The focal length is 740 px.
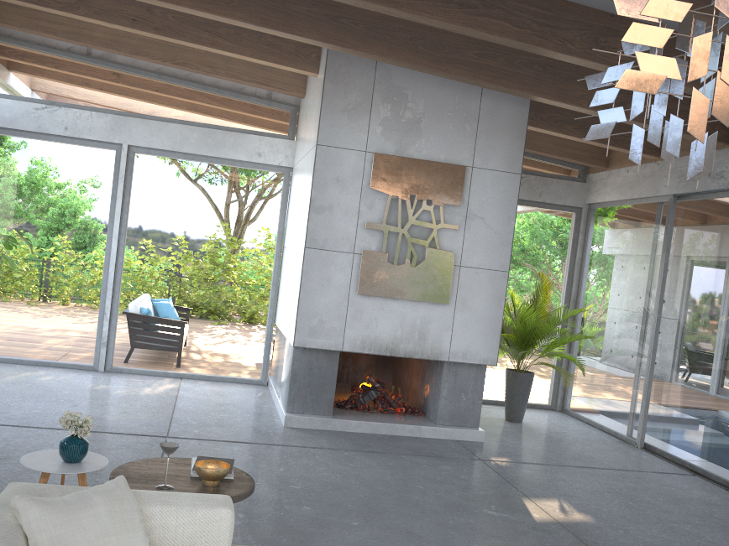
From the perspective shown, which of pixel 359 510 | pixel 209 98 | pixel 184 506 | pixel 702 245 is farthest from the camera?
pixel 209 98

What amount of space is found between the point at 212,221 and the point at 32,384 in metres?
2.75

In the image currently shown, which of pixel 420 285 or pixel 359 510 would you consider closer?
pixel 359 510

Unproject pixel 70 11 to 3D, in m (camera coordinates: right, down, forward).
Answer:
(-2.75, -2.45, 6.94)

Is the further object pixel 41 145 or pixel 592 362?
pixel 592 362

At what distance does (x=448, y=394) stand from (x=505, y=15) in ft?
12.1

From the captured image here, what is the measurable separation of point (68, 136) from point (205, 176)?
1.60 meters

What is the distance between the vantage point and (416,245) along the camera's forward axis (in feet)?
23.5

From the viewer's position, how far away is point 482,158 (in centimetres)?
730

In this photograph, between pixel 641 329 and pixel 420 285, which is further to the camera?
pixel 641 329

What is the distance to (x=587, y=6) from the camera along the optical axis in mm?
5543

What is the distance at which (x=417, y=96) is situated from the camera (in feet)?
23.5

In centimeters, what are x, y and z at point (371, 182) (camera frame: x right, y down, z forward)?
(7, -85, 705)

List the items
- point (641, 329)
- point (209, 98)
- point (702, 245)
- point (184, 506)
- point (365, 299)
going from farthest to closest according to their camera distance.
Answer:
point (209, 98)
point (641, 329)
point (702, 245)
point (365, 299)
point (184, 506)

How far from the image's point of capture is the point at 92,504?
2.89 m

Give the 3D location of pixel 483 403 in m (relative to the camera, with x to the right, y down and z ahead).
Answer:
(1.53, 1.69, 9.64)

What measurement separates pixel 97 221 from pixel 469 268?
4.40m

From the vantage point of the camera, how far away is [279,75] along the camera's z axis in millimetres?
8437

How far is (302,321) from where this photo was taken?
7.01 metres

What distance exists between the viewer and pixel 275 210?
906 centimetres

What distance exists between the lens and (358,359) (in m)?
9.26

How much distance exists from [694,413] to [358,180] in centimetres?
401

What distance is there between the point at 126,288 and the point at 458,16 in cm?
526
